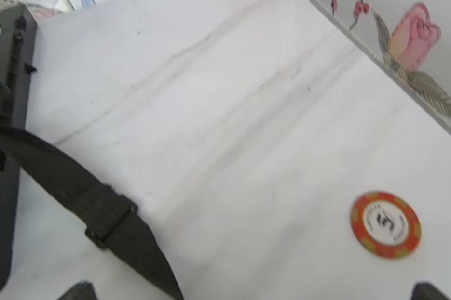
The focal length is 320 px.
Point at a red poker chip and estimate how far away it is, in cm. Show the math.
Location: (385, 224)
Edge pixels: (363, 247), (407, 203)
Span in pixels = √((407 − 363)² + (247 − 203)²) = 62 px
Real span ≈ 4.0 cm
Distance from the camera = focal length × real span ÷ span in pixels = 320 × 4.0 ÷ 62 = 20.6 cm
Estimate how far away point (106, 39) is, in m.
0.354
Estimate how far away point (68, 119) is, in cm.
27.7
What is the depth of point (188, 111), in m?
0.273
